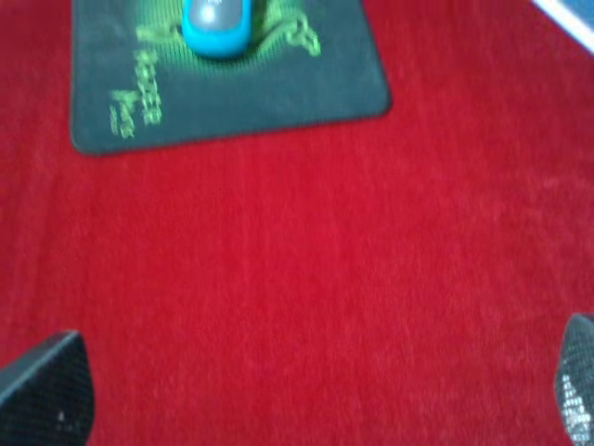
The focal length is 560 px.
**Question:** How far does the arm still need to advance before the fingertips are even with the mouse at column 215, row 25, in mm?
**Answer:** 363 mm.

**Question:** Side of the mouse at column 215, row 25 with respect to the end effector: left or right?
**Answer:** Left.

